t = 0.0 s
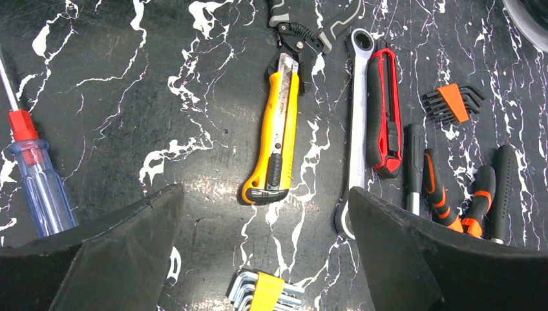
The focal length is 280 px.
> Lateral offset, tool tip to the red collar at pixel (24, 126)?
Left by 6 in
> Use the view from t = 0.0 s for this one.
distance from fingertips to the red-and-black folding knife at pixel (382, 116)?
8 in
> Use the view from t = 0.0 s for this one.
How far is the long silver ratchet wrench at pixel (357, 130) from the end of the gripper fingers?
7 in
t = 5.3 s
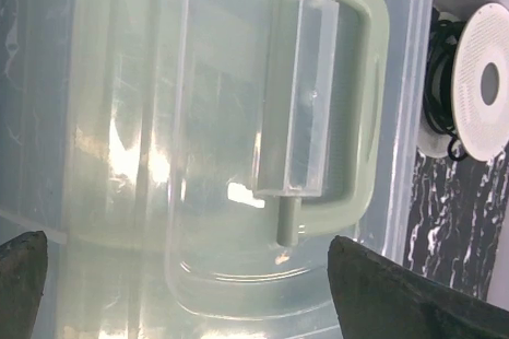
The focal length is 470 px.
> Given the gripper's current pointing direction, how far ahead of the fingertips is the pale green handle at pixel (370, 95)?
3 in
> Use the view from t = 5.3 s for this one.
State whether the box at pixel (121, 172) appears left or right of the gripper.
Left
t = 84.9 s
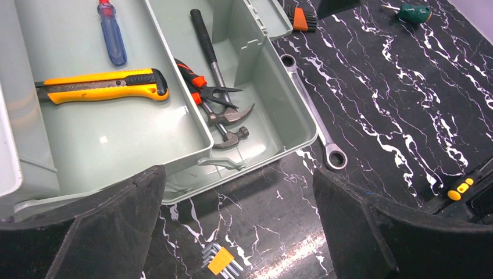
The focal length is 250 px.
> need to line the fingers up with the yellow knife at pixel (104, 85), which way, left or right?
Left
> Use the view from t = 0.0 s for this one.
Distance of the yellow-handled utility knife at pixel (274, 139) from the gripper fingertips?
4 in
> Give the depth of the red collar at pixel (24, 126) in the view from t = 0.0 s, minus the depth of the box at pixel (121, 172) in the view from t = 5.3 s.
1 in
